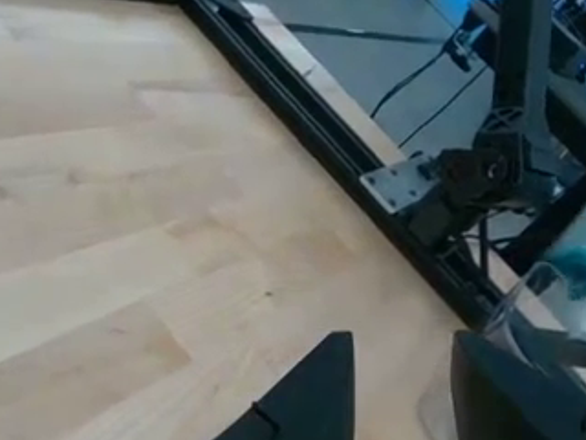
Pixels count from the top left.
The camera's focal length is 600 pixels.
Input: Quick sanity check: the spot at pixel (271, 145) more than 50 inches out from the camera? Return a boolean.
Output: false
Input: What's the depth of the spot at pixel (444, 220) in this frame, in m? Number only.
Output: 0.569
